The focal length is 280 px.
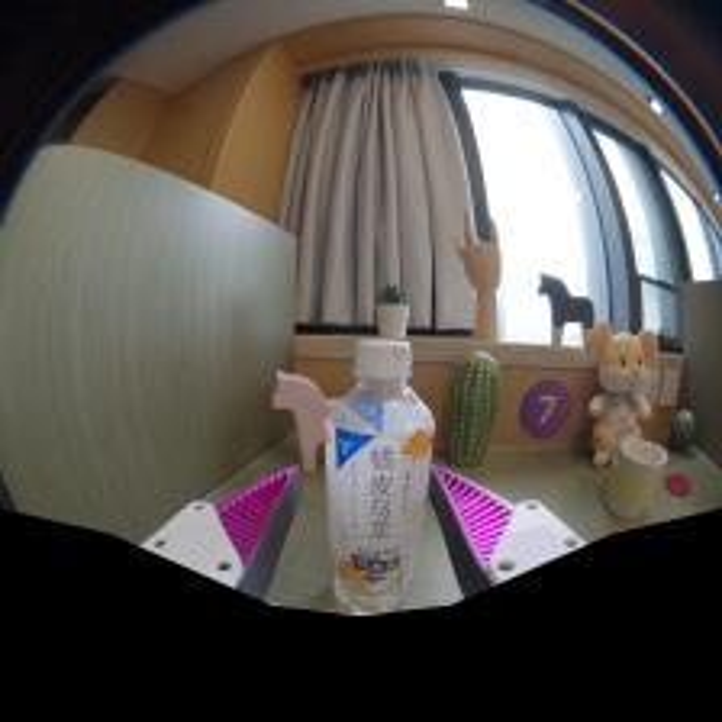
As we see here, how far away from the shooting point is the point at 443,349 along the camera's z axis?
47.9 centimetres

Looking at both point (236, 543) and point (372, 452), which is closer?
point (236, 543)

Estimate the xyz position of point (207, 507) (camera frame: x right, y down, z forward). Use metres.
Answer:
(-0.064, 0.061, 0.092)

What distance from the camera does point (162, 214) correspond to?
20.9 centimetres

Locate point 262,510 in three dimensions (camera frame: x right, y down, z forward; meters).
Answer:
(-0.042, 0.064, 0.103)

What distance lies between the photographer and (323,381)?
1.798 feet

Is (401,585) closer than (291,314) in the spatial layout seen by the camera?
Yes

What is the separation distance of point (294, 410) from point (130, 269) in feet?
0.958

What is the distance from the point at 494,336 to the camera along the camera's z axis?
538mm

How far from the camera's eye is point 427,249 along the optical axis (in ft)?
2.426

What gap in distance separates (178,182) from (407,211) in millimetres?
665

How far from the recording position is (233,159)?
1.982ft

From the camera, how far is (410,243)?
0.741 meters

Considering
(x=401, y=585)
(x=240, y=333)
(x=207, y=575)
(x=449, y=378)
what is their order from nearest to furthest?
(x=207, y=575), (x=401, y=585), (x=240, y=333), (x=449, y=378)

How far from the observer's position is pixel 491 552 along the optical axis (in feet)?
0.223

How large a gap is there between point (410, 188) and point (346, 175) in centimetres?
20.1

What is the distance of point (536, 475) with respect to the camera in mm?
363

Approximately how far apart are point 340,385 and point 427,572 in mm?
381

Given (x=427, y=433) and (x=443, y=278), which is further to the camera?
(x=443, y=278)

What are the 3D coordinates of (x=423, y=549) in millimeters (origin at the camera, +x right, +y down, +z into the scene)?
(66, 200, 243)

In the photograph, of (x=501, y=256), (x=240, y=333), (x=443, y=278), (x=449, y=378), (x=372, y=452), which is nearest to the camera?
(x=372, y=452)

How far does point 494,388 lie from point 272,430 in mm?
386

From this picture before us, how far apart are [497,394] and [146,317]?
0.469 m
